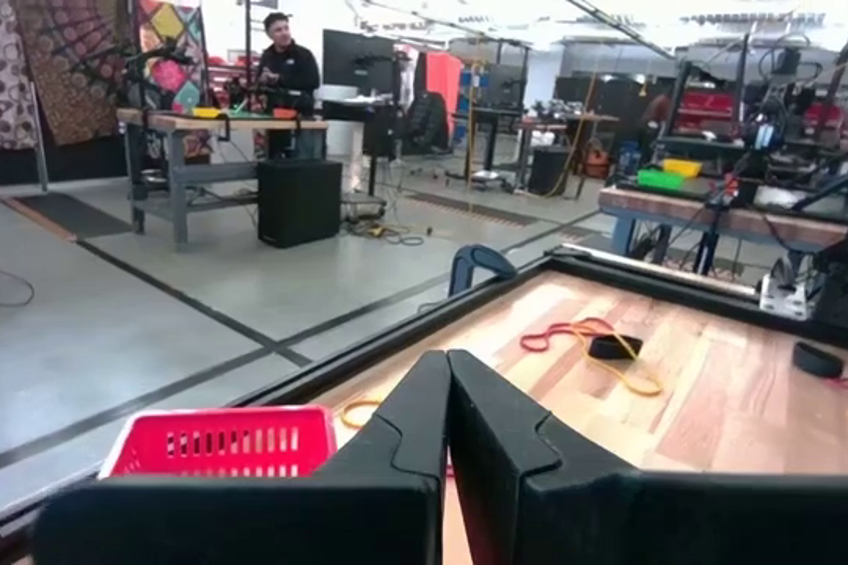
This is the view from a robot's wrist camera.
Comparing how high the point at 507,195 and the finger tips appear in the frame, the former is higher.
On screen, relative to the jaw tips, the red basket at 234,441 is lower.
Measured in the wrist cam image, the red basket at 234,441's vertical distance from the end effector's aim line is 5 in down.
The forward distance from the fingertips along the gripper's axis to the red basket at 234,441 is 6 in.
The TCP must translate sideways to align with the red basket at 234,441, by 4 in left.
